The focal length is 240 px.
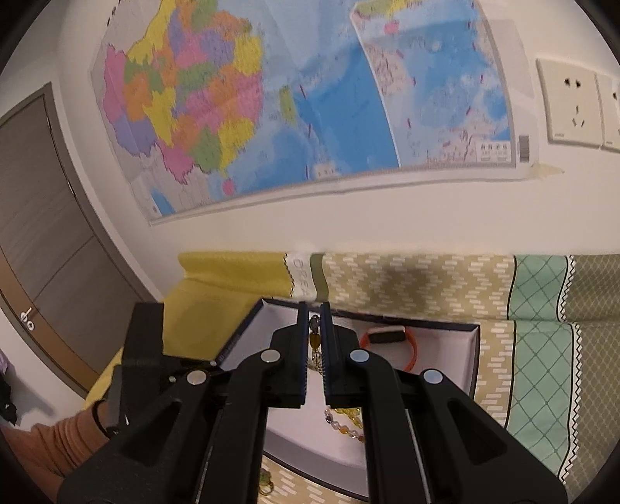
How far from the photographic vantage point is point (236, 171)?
35.0 centimetres

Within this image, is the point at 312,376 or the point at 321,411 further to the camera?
the point at 312,376

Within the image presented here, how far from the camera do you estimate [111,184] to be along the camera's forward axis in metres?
0.70

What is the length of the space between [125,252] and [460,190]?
1.62 meters

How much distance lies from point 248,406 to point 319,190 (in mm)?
281

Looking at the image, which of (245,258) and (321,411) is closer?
(321,411)

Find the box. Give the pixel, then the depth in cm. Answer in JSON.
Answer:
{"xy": [471, 349], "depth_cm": 19.1}

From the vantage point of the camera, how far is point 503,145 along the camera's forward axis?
0.16 meters

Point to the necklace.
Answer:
(315, 341)

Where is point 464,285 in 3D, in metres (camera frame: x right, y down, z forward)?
(0.192, 0.046, 0.255)

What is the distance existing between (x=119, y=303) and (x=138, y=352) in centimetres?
152.7

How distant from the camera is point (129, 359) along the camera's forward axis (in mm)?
99

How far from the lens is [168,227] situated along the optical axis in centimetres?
61.6

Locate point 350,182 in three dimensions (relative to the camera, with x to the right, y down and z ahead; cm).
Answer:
(4.7, -8.1, 27.8)

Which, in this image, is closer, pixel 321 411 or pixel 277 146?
pixel 321 411

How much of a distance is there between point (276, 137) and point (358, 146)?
4.27 inches

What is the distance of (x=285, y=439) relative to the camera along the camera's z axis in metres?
0.19

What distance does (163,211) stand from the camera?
1.876ft

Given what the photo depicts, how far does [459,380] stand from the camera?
176 mm
